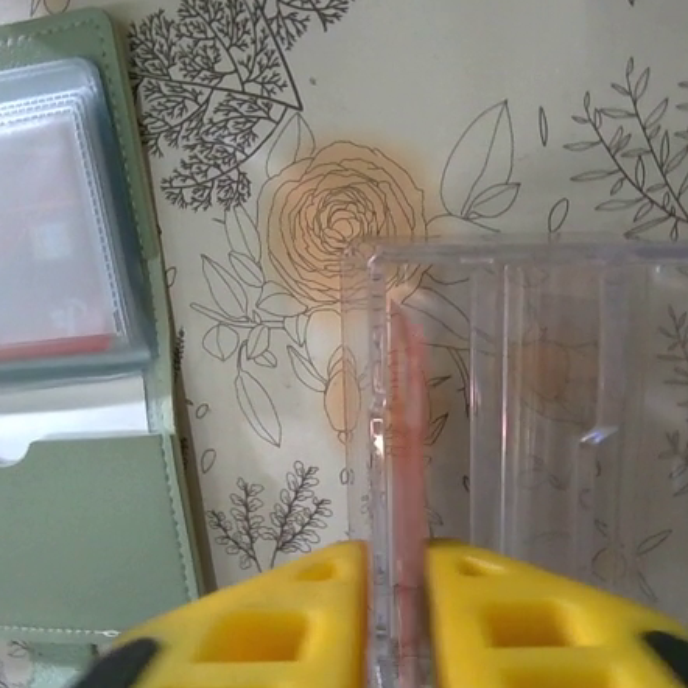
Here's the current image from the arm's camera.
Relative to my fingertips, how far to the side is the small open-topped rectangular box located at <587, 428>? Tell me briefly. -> Maybe 43 millimetres right.
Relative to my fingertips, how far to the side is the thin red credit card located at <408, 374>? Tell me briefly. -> Maybe 3 millimetres right.
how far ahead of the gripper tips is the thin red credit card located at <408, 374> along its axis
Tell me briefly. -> That'd be 48 millimetres.
